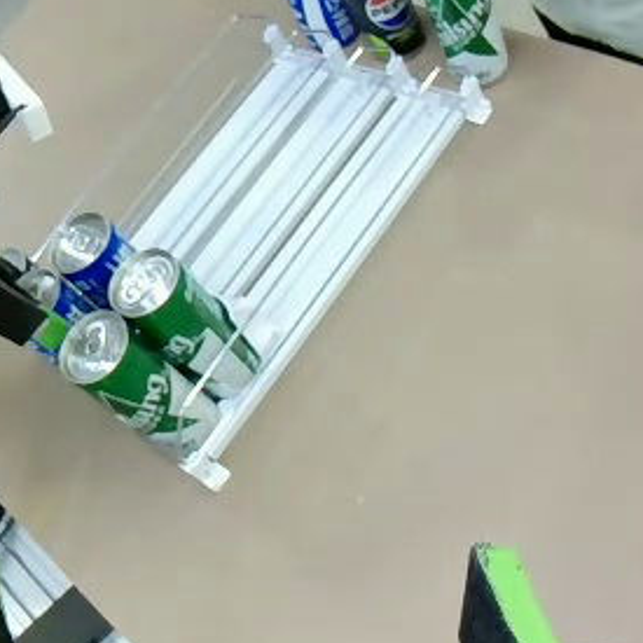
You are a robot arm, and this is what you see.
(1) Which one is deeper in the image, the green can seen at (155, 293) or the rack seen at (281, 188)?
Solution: rack
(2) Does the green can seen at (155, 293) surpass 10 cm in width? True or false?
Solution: False
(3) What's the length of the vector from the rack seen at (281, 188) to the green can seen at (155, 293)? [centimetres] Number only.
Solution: 22.7
